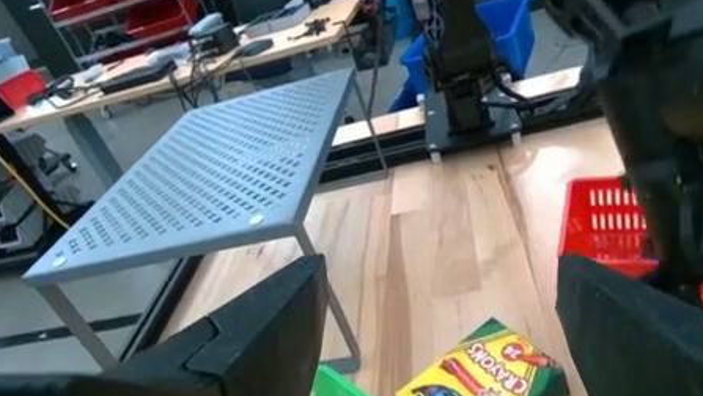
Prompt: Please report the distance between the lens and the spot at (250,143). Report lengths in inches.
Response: 20.0 inches.

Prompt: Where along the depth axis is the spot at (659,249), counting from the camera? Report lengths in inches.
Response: 10.3 inches.

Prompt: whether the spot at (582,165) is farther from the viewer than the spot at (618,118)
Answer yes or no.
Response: Yes.

